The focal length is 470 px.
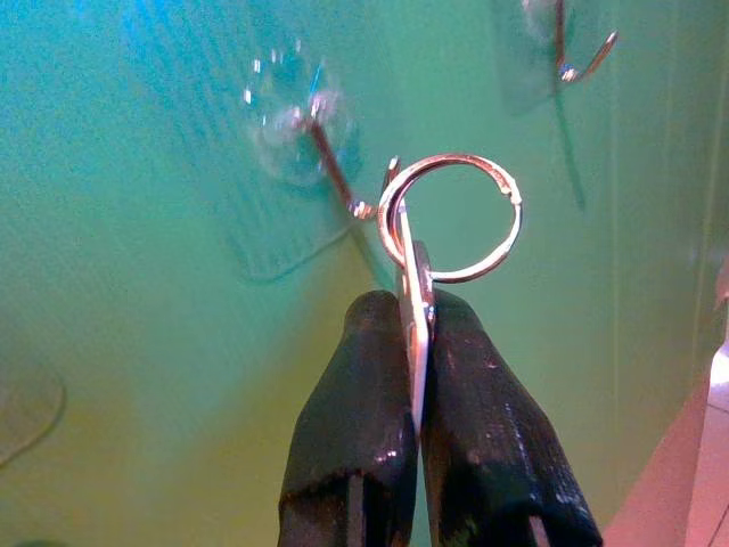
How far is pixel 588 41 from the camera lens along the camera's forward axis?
0.595 feet

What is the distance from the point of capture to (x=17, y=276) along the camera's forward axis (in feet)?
0.278

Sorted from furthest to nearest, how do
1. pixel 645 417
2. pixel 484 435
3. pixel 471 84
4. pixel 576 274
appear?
pixel 645 417
pixel 576 274
pixel 471 84
pixel 484 435

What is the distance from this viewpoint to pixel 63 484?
0.322ft

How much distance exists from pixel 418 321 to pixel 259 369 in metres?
0.063

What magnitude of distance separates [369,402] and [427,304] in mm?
21

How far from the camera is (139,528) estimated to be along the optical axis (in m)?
0.110

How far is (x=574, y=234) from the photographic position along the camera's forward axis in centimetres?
21.1

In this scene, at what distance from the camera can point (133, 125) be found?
0.300ft

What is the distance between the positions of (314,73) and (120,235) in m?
0.058

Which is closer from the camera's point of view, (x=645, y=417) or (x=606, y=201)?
(x=606, y=201)

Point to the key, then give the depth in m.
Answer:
(417, 298), 0.078 m

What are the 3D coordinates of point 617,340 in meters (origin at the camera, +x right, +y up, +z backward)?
(0.150, -0.040, -0.276)

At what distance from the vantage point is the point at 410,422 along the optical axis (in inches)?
2.51

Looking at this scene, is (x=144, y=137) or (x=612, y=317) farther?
(x=612, y=317)

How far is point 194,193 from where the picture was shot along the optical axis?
102 millimetres

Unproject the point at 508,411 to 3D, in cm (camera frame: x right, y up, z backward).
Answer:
(1.9, -1.9, -6.3)

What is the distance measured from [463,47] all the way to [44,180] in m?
0.117
